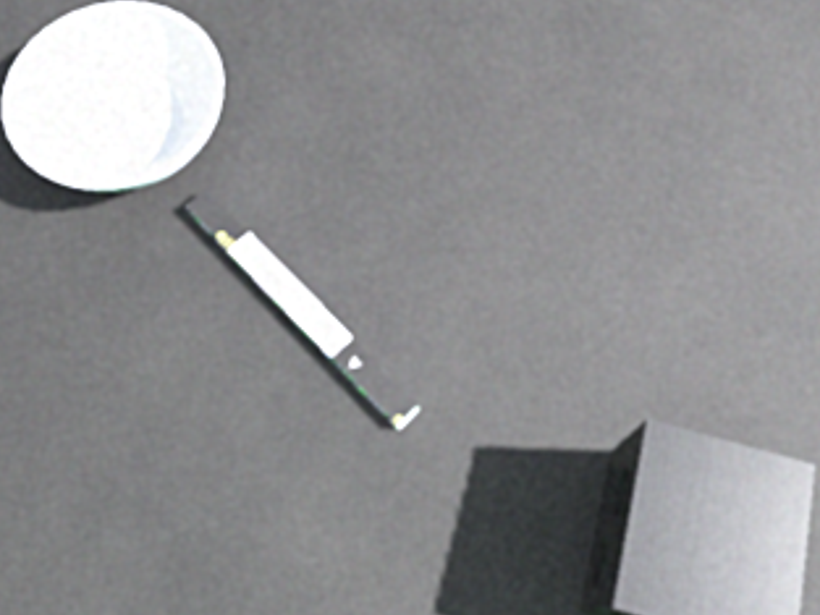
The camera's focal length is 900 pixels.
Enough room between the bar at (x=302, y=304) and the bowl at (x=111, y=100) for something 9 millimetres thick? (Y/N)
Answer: Y
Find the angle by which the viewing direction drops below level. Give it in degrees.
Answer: 70°
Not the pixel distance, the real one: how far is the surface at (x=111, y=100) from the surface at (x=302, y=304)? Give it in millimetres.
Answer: 164 millimetres
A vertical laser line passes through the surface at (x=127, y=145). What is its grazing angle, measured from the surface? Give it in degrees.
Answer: 90°
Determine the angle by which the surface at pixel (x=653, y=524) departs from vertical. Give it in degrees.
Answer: 90°
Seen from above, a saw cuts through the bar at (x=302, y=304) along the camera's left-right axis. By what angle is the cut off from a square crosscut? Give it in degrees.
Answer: 46°
